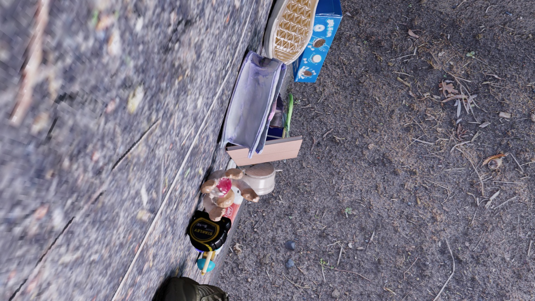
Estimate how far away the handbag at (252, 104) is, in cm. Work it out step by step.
Opposite edges: (277, 59), (247, 156)
Actual span across the view ~ 16.5 cm
Span in pixels = sqrt((277 - 247)**2 + (156 - 59)**2) = 102 px
Focal length ~ 380 px
Depth = focal length * actual span / span in pixels = 380 * 16.5 / 102 = 61.5 cm
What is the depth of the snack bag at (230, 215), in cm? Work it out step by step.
Opposite edges: (239, 191), (215, 253)
Actual span across the view ~ 17.6 cm
Span in pixels = sqrt((239 - 215)**2 + (253 - 191)**2) = 66 px
Depth = focal length * actual span / span in pixels = 380 * 17.6 / 66 = 101.3 cm
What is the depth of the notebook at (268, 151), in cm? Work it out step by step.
Opposite edges: (226, 152), (302, 140)
Actual span across the view ~ 16.0 cm
Span in pixels = sqrt((302 - 226)**2 + (152 - 140)**2) = 77 px
Depth = focal length * actual span / span in pixels = 380 * 16.0 / 77 = 79.0 cm
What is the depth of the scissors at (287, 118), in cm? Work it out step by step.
Opposite edges: (290, 93), (285, 137)
Actual span across the view ~ 11.1 cm
Span in pixels = sqrt((290 - 285)**2 + (137 - 93)**2) = 44 px
Depth = focal length * actual span / span in pixels = 380 * 11.1 / 44 = 95.9 cm
